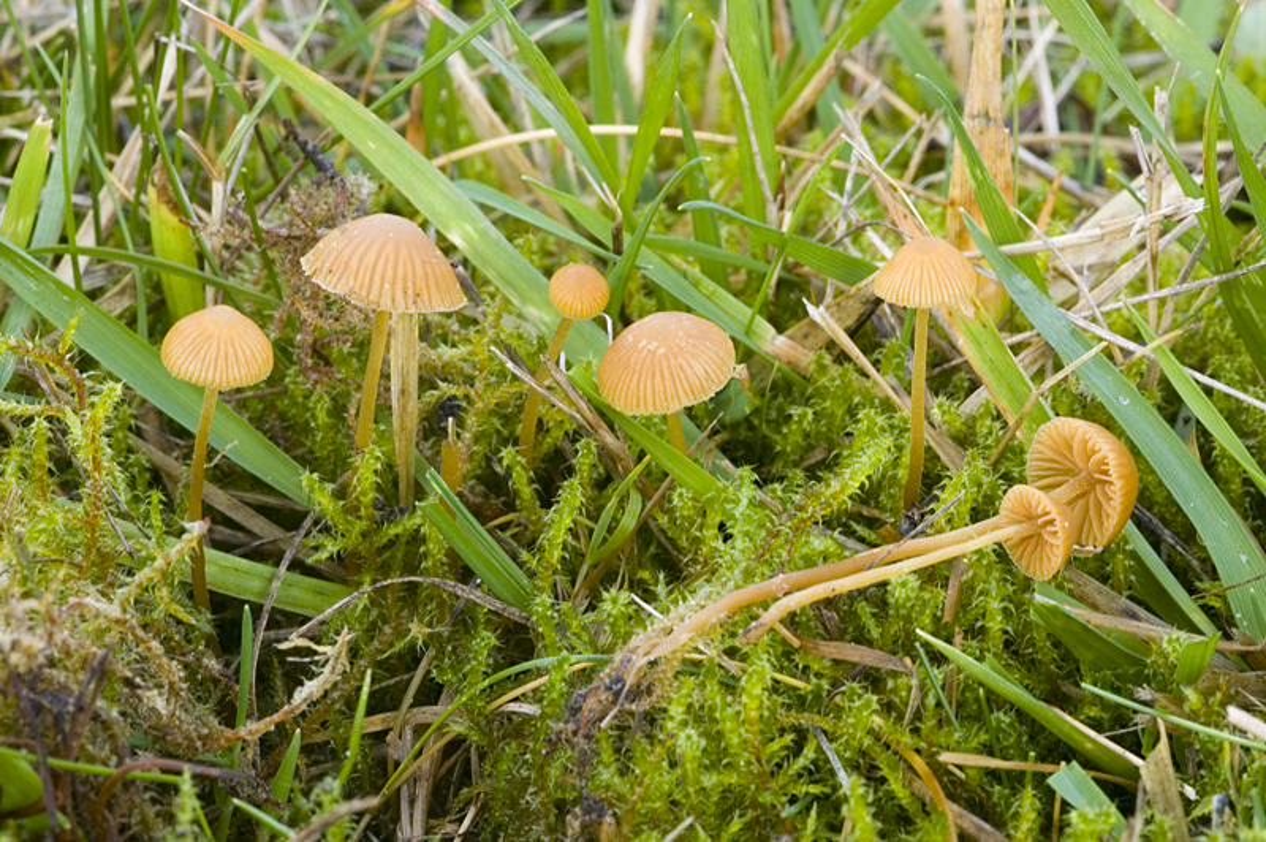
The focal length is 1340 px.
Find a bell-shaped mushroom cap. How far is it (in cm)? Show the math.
Pixel: (385, 266)
Endpoints: (314, 249), (461, 287)
Span in the image = √((461 − 314)² + (287 − 249)²) = 152 px
True span ≈ 1.2 cm
Depth = focal length × true span / span in the image = 1340 × 1.2 / 152 = 10.6 cm
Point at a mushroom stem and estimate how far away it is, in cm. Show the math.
Pixel: (875, 578)
Endpoints: (739, 635), (1037, 524)
Span in the image = √((1037 − 739)² + (635 − 524)²) = 318 px
True span ≈ 2.4 cm
Depth = focal length × true span / span in the image = 1340 × 2.4 / 318 = 10.1 cm
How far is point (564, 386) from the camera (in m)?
0.12
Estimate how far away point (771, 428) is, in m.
0.13
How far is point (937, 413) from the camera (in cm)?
12.3
